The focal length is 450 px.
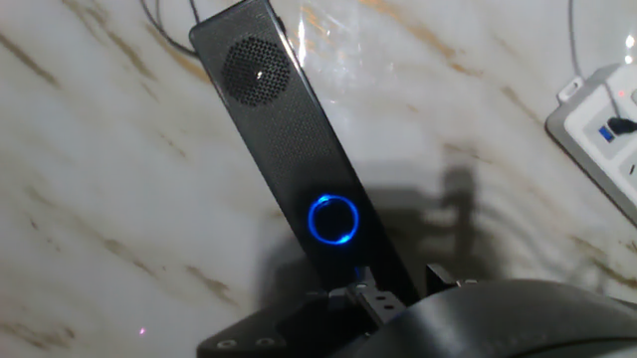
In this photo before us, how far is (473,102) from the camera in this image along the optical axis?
0.365 m

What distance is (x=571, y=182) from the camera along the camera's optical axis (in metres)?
0.376

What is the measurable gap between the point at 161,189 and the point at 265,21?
16.3 cm

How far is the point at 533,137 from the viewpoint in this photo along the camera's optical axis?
0.370m

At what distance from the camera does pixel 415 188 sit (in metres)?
0.373

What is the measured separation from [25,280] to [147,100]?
18.4 centimetres

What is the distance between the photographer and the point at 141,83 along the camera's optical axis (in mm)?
359

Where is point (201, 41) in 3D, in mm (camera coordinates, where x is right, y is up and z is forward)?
(-82, 93, 302)

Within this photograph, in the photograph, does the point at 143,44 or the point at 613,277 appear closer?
the point at 143,44

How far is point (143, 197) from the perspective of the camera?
1.215 feet

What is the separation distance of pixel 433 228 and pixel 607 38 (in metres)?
0.205

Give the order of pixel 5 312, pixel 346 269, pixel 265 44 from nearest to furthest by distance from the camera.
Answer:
pixel 265 44
pixel 346 269
pixel 5 312

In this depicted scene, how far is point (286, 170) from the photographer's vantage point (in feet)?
1.032

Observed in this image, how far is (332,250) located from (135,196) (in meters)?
0.171

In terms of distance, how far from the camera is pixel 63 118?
1.185ft

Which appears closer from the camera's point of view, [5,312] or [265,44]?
[265,44]

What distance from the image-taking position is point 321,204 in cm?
31.6

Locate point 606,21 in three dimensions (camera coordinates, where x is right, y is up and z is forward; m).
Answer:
(0.224, 0.127, 0.358)

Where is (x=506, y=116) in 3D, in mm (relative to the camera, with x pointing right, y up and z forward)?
(147, 52, 367)

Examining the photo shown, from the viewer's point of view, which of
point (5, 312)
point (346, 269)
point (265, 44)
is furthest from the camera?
point (5, 312)

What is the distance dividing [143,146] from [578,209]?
0.363 metres

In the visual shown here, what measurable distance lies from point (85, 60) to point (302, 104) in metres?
0.185
